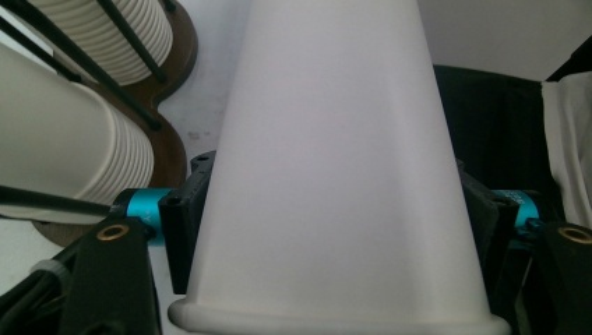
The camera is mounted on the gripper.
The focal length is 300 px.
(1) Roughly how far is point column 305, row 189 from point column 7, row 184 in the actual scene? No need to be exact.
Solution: 5 inches or so.
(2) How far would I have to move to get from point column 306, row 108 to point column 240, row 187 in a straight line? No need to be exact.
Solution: Roughly 1 inch.
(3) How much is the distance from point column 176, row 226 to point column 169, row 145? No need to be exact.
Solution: roughly 6 inches
